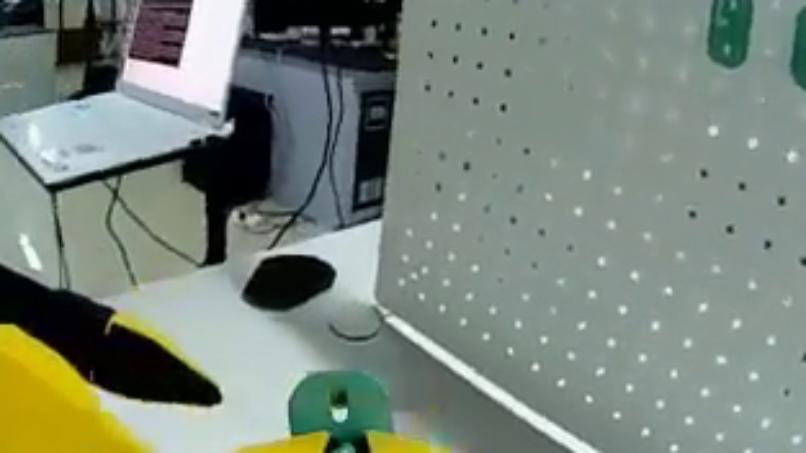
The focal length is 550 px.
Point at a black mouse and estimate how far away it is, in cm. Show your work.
Location: (287, 281)
Edge pixels: (245, 283), (330, 283)
Size in the image = 330 - 245 = 85 px
Real size: about 8.9 cm
Distance from the camera = focal length * real size / size in the image = 550 * 8.9 / 85 = 57.6 cm
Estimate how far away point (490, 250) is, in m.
0.41
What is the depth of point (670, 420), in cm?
29.1
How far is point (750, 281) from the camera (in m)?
0.24
